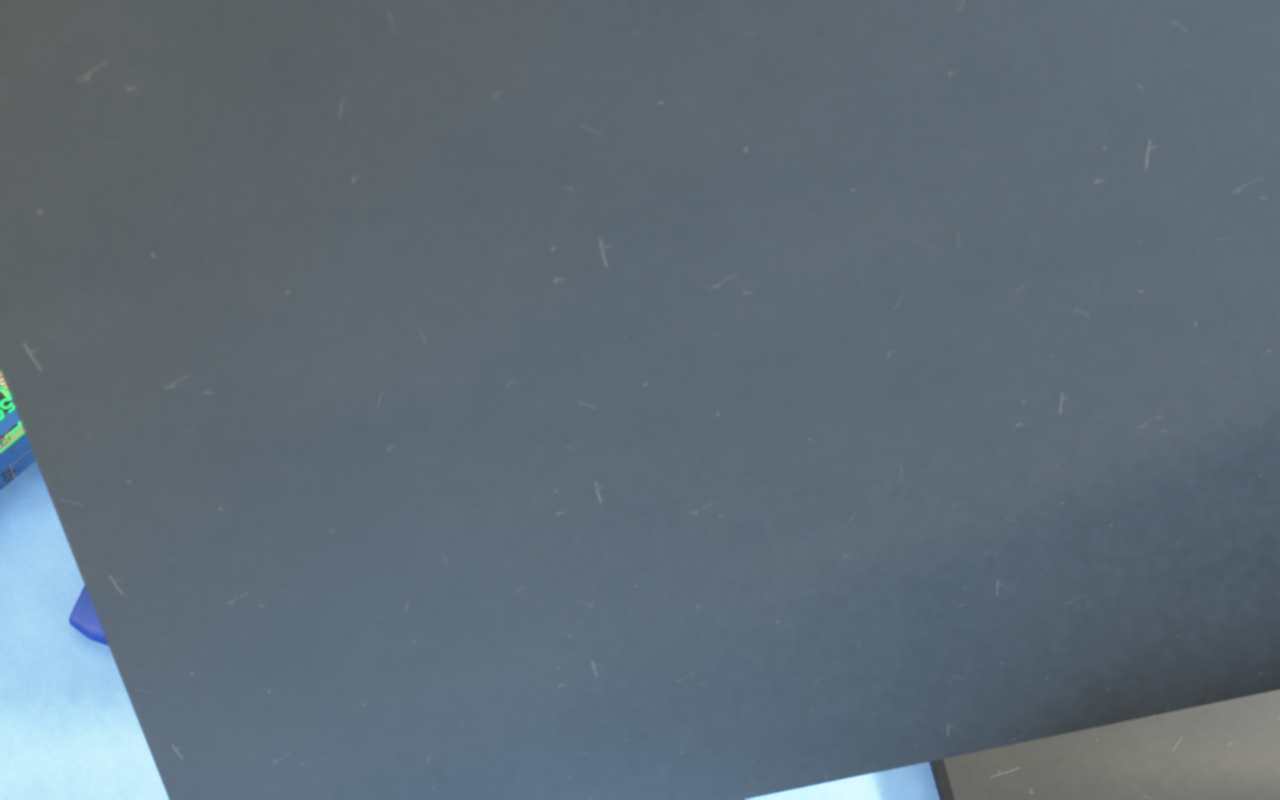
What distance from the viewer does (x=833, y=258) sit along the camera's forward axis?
38.6 centimetres

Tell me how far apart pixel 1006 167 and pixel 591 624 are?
0.468ft

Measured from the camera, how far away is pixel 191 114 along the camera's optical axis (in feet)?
1.05

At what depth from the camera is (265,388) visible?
15.08 inches

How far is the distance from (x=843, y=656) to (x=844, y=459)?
0.09 metres

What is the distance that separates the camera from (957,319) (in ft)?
1.35

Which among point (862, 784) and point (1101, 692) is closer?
point (1101, 692)

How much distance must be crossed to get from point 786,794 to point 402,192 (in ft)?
1.26

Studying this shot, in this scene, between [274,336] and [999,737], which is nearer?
[274,336]

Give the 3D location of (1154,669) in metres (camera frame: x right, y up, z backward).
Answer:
(0.104, -0.055, -0.574)

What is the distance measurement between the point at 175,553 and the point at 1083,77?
0.15 metres

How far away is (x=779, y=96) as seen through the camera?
345 mm

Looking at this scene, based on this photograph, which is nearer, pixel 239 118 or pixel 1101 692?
pixel 239 118

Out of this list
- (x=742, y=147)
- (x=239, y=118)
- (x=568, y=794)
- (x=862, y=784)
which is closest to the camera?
(x=239, y=118)

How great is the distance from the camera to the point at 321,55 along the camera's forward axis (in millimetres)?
316

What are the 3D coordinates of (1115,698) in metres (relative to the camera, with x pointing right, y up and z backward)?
(0.098, -0.062, -0.585)

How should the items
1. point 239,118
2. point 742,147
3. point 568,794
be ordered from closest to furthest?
point 239,118, point 742,147, point 568,794

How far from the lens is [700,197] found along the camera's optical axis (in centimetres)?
36.3

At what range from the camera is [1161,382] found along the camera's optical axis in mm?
447

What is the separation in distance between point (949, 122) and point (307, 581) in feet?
0.46

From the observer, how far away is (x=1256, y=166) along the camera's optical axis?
389 millimetres

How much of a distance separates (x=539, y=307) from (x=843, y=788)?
1.144ft

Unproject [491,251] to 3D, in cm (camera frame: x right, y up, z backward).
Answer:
(-1.9, 1.9, -36.4)
